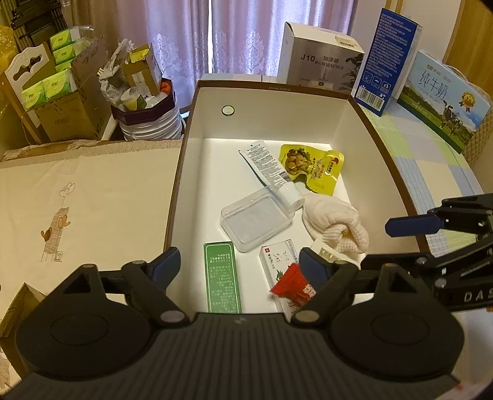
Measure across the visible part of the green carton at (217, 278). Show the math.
True size ≈ 3.0 cm
Opposite edges: (205, 280), (237, 276)
Size in pixels = √((237 − 205)² + (280 − 276)²) = 32 px
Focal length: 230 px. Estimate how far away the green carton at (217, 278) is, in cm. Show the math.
Distance from the camera = focal length × true size / size in pixels = 230 × 3.0 / 32 = 21.6 cm
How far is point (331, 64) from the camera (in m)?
0.329
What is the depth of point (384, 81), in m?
0.423
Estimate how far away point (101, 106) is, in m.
0.838
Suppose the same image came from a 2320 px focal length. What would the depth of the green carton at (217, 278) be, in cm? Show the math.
Distance from the camera = focal length × true size / size in pixels = 2320 × 3.0 / 32 = 217.5 cm
